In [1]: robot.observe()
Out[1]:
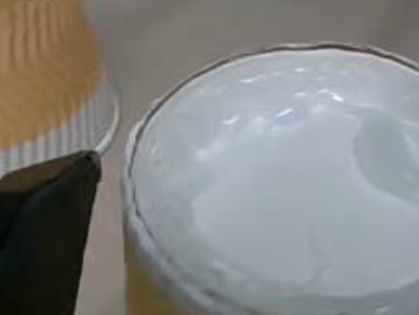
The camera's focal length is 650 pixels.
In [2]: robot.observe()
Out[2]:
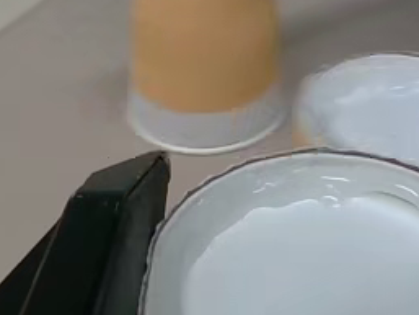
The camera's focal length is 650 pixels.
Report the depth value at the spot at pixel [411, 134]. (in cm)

15.1 cm

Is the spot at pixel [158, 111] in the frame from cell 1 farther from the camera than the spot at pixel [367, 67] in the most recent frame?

no

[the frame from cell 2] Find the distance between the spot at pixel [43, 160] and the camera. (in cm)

26.8 cm

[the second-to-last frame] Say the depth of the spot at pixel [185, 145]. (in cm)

9.2 cm

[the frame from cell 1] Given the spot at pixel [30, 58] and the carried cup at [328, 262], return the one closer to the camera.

the carried cup at [328, 262]

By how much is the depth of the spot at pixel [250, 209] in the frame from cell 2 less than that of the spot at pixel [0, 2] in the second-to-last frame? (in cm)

7.6 cm

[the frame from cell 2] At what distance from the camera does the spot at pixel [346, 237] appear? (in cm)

8.2 cm

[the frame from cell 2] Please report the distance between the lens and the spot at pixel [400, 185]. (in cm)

8.5 cm

